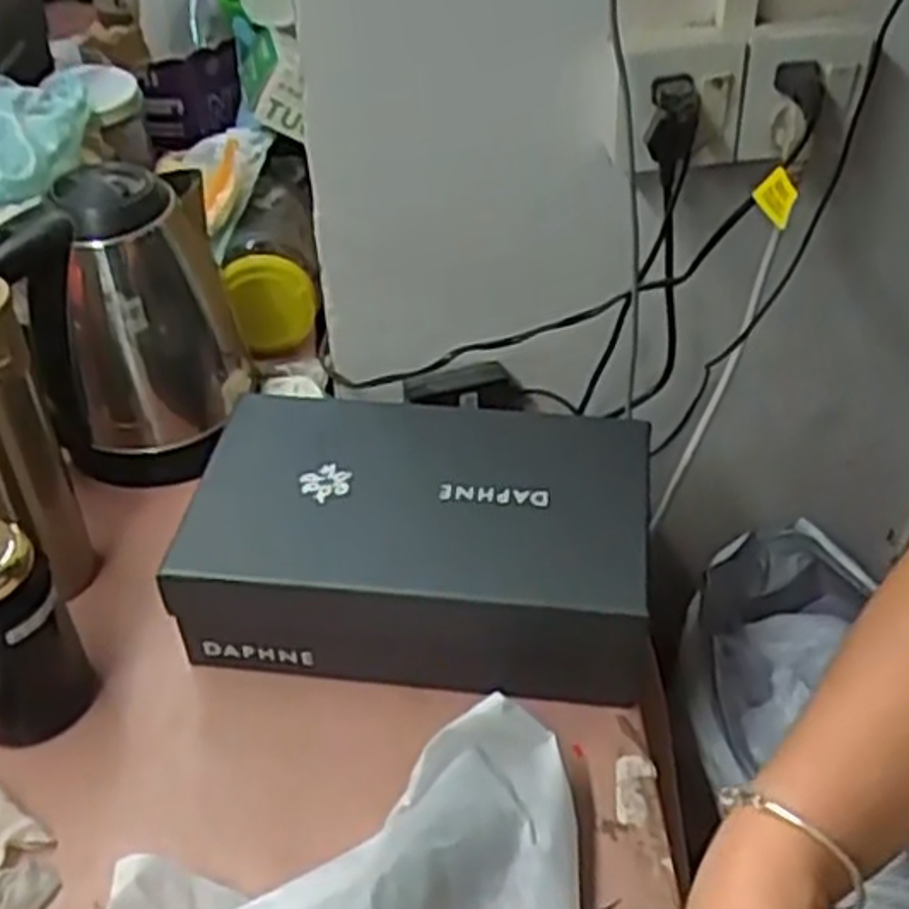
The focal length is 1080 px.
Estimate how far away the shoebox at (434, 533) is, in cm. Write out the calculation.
Edge pixels: (157, 573), (649, 614)
Real size ≈ 33.7 cm
Apparent size = √((649 - 157)² + (614 - 573)²) = 494 px
Distance from the camera = focal length × real size / apparent size = 1080 × 33.7 / 494 = 73.7 cm
